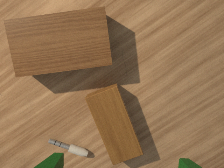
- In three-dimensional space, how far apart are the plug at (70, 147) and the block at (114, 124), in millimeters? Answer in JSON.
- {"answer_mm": 73}
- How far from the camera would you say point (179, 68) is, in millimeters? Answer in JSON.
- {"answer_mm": 222}
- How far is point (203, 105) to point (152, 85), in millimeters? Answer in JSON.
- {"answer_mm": 76}
